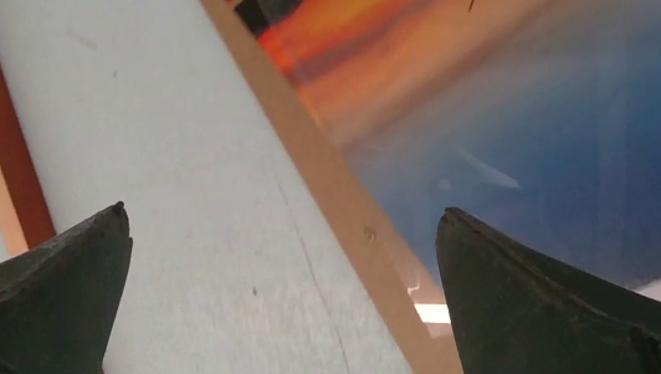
Input: farther from camera: point <199, 18> or point <114, 370>?
Output: point <114, 370>
Input: What's the camera depth reading for point <235, 254>?
Output: about 24.0 cm
Input: Is it more than 10 cm from the camera to point <219, 249>?
Output: yep
Input: the depth at point <331, 240>?
Output: about 22.5 cm
Input: Work out how far point <633, 31> is from the camera's viewpoint.
Output: about 17.2 cm
